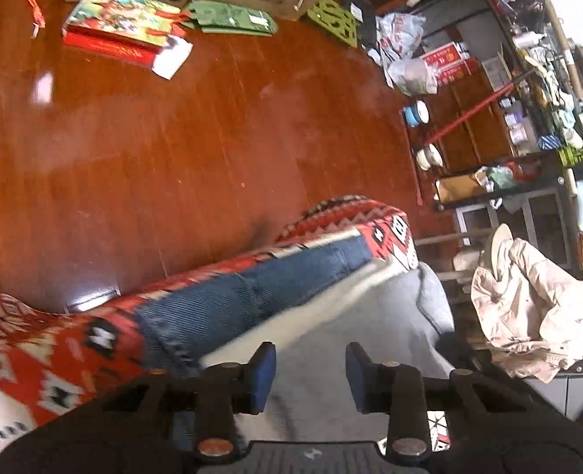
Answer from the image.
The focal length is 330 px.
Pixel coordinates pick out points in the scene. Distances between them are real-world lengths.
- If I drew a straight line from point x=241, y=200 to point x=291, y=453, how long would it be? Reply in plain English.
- Taking depth into account, point x=241, y=200 and point x=291, y=453 are 863 mm apart.
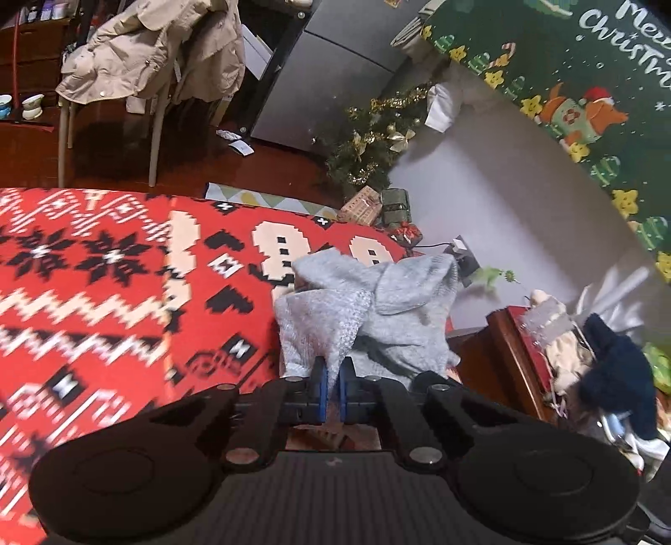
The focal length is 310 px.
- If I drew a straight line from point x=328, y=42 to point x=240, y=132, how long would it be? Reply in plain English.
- Taking depth into account, point x=328, y=42 and point x=240, y=132 are 621 mm apart.
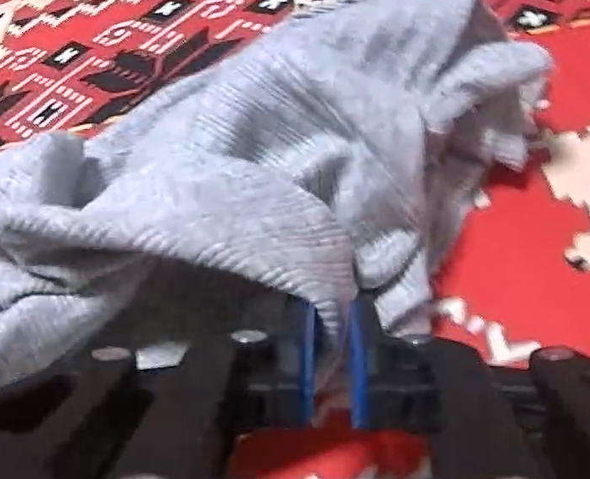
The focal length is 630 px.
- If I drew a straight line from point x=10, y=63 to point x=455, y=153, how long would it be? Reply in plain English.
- Taking depth into account, point x=10, y=63 and point x=455, y=153 are 318 mm apart.
